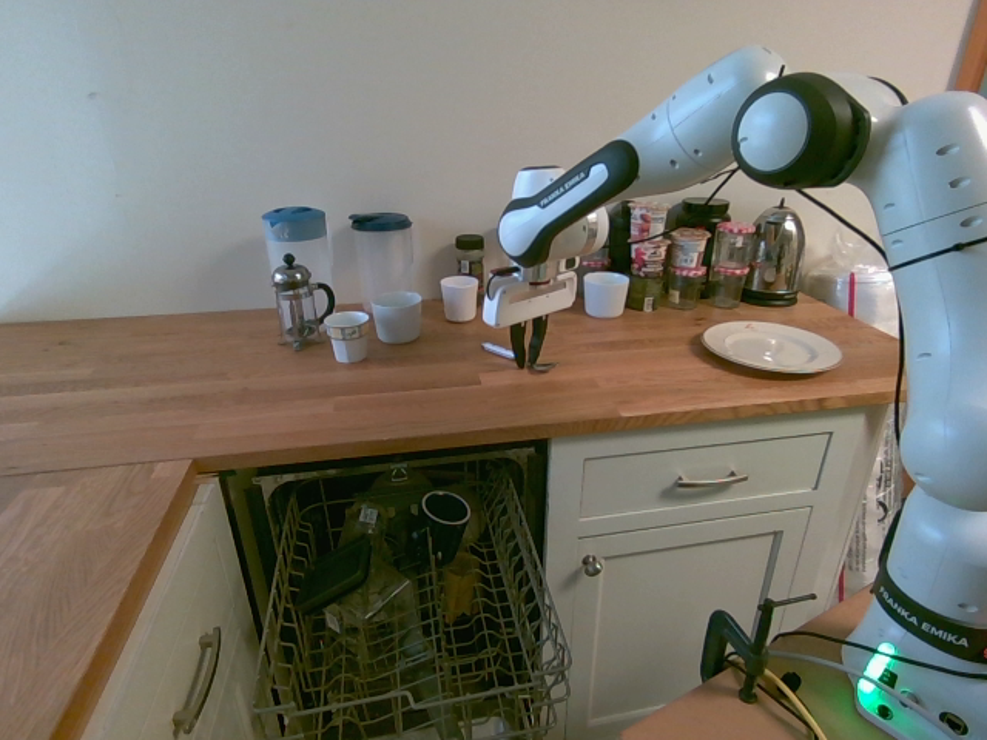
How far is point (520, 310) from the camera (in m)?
1.05
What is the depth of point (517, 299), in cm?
104.2
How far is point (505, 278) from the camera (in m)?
1.02
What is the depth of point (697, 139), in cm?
69.9
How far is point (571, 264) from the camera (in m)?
1.07
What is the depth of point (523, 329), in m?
1.08
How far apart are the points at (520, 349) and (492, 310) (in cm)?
11.3
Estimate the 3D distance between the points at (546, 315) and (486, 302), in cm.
13.9
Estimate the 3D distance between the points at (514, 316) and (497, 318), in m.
0.04
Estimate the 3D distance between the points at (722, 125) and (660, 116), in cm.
8.3
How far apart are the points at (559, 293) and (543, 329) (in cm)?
6.9
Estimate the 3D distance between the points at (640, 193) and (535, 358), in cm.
43.1
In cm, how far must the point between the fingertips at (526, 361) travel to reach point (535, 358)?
1.8
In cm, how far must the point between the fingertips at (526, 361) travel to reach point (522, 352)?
4.0
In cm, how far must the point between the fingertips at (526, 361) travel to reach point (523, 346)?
4.7
